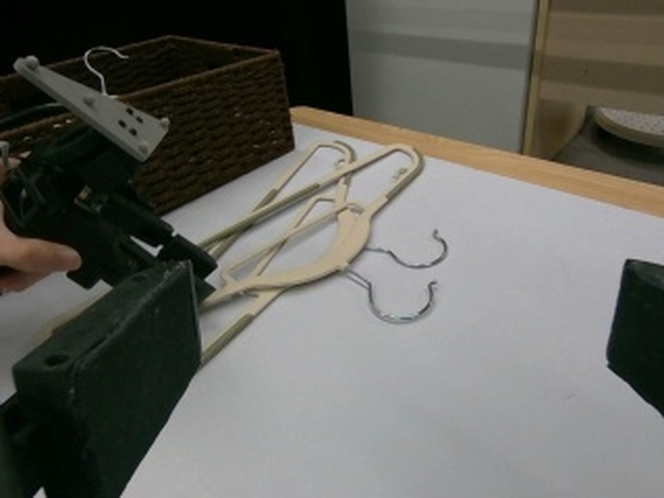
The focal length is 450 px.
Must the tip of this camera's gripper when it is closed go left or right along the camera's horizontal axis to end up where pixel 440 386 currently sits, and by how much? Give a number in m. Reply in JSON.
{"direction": "right", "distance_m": 0.050}

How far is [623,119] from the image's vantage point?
1667 mm

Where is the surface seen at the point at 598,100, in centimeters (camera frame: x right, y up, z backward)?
(80.9, 45.1, -130.8)

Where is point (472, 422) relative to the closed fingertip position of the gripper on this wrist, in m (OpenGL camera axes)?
(0.063, -0.091, -0.137)

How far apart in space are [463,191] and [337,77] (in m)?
1.360

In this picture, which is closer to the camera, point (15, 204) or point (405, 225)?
point (15, 204)

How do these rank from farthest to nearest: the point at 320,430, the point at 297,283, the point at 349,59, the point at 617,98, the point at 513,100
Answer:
the point at 349,59
the point at 513,100
the point at 617,98
the point at 297,283
the point at 320,430

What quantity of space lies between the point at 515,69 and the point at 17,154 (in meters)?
1.409

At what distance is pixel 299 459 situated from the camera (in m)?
0.247

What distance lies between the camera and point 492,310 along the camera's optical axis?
314 mm

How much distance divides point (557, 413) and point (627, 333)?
189 mm

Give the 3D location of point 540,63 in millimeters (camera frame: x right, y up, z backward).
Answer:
(654, 582, -1364)

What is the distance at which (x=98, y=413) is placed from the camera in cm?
6.3

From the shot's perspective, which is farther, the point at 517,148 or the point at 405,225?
the point at 517,148

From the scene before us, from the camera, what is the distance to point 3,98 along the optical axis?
1.869ft

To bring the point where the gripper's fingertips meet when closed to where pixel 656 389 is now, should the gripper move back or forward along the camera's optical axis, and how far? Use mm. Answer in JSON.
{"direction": "back", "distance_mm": 33}

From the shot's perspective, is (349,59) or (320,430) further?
(349,59)

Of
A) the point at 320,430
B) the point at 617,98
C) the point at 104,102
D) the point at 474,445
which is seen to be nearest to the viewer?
the point at 474,445

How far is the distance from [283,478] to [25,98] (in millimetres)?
583

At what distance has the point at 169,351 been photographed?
0.081 metres

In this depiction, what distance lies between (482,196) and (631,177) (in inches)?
57.75

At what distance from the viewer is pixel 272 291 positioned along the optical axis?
362 mm

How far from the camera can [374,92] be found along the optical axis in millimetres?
1738

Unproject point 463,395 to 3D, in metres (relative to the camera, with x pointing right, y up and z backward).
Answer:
(0.079, -0.087, -0.263)

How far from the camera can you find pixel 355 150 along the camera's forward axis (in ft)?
1.850

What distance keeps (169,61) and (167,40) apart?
28mm

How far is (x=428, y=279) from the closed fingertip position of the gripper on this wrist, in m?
0.247
